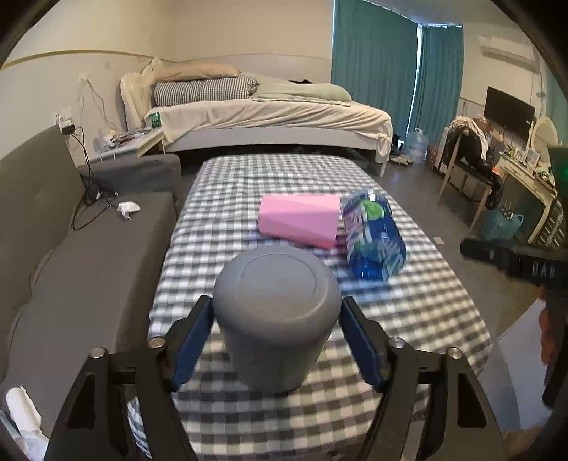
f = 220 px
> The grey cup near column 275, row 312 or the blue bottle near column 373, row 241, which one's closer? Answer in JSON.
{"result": "grey cup"}
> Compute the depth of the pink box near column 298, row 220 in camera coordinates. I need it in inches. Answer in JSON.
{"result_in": 9.8}
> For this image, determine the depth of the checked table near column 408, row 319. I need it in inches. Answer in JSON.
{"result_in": 7.6}
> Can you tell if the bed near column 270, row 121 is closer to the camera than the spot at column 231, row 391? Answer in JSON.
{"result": false}
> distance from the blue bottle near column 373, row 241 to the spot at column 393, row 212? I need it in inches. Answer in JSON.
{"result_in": 7.9}
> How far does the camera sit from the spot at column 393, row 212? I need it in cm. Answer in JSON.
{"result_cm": 35.2}
